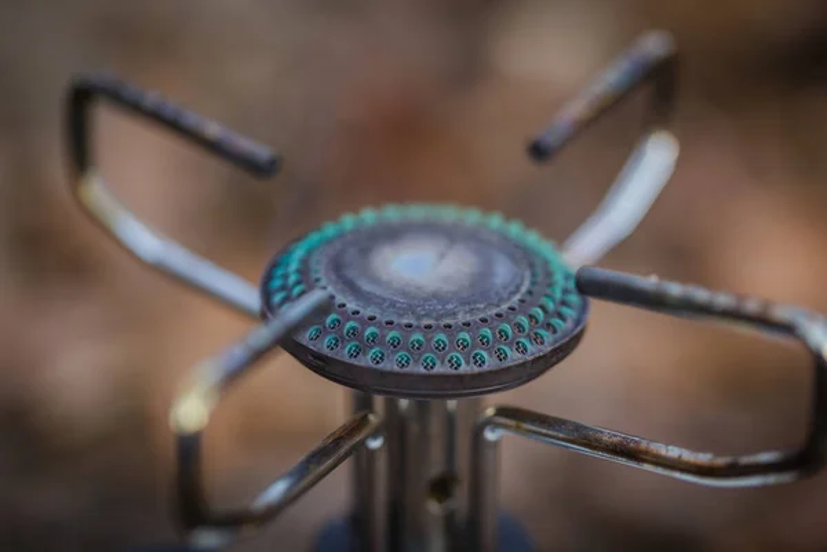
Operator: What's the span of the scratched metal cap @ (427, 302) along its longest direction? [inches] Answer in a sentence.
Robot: The object referred to as the scratched metal cap @ (427, 302) is roughly 1.6 in long.
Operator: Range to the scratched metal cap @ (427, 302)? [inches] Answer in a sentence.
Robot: The depth of the scratched metal cap @ (427, 302) is 7.0 in.
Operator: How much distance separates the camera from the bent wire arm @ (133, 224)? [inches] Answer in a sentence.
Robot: From where the picture was taken, the bent wire arm @ (133, 224) is about 8.5 in away.
